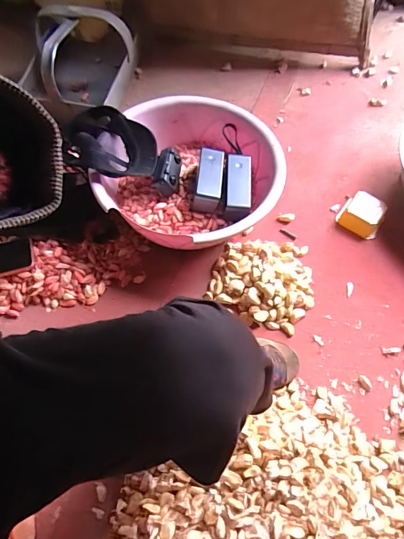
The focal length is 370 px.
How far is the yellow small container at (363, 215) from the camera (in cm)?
80.7
